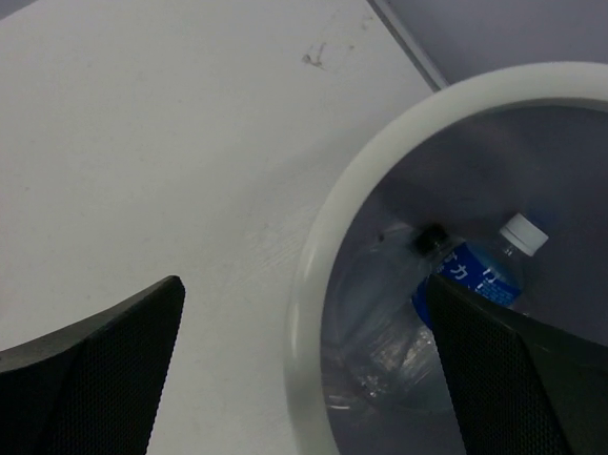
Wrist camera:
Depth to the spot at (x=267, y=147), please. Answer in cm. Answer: 47.4
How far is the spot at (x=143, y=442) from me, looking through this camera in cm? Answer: 11.6
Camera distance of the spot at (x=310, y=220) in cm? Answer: 45.8
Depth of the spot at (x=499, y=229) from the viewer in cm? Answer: 34.7
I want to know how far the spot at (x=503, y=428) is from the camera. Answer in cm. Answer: 9.4
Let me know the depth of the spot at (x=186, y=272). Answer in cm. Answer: 45.3
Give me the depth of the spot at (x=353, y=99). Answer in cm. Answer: 48.0
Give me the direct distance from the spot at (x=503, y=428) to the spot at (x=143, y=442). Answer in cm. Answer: 9.5
